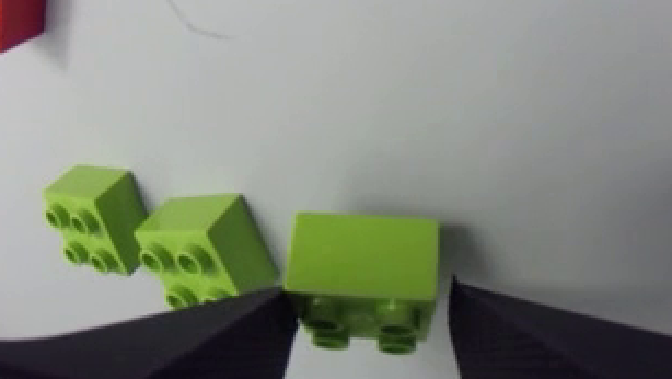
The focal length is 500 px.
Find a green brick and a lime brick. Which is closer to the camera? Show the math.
Green brick: pixel (364, 257), depth ≈ 10.2 cm
Lime brick: pixel (93, 198), depth ≈ 13.8 cm
Comparison: 10.2 < 13.8
Answer: green brick
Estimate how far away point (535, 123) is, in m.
0.099
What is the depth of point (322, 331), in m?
0.107
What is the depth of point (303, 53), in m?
0.109
